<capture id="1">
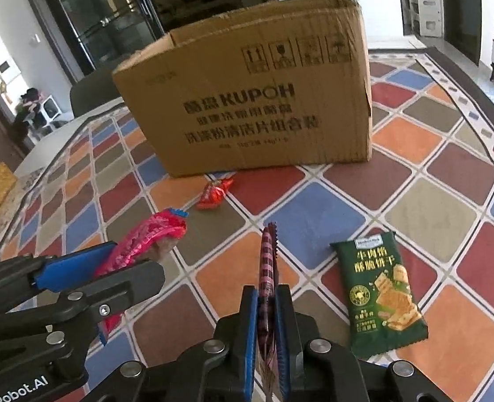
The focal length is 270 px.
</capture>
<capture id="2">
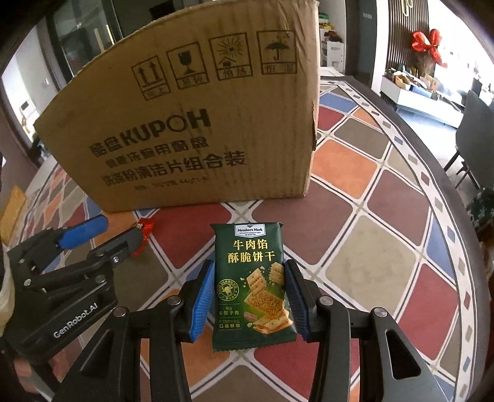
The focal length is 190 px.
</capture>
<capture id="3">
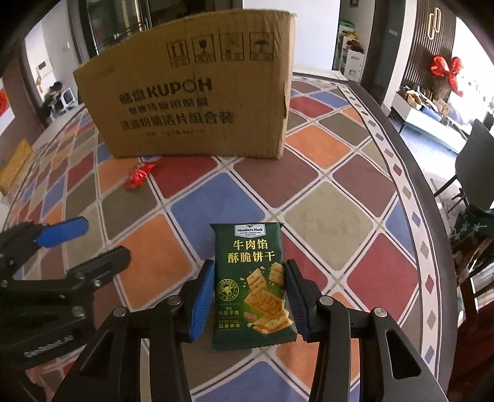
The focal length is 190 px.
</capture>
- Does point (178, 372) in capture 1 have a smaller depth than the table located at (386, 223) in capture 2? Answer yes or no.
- Yes
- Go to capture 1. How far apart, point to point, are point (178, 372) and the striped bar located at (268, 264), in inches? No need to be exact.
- Roughly 3 inches
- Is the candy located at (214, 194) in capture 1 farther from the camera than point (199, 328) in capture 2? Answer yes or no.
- Yes
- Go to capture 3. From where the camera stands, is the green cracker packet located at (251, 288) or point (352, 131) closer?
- The green cracker packet located at (251, 288)
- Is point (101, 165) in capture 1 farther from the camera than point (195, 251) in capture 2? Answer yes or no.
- Yes
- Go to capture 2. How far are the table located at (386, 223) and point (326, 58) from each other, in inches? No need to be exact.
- Roughly 137 inches
